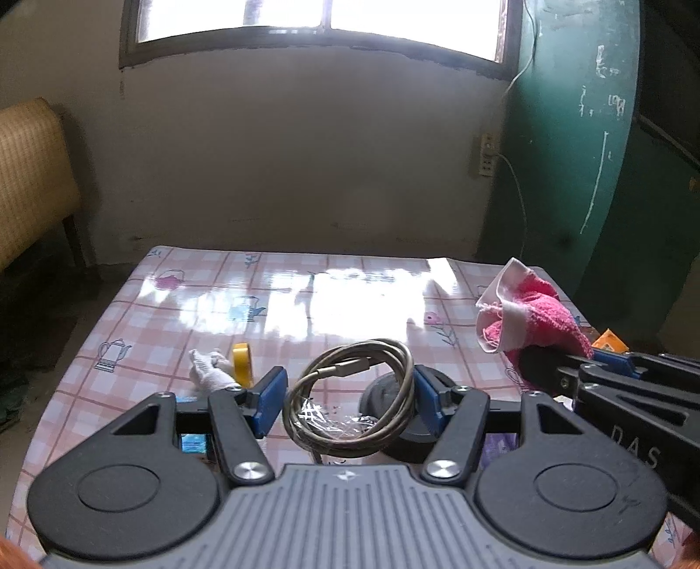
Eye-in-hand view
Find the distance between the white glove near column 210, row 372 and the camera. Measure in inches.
12.1 inches
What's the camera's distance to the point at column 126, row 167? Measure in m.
0.921 metres
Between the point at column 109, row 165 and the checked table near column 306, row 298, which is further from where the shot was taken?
the point at column 109, row 165
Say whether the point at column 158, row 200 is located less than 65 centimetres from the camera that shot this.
no
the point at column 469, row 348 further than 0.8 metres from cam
no
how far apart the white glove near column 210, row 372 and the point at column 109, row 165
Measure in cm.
111.3 centimetres
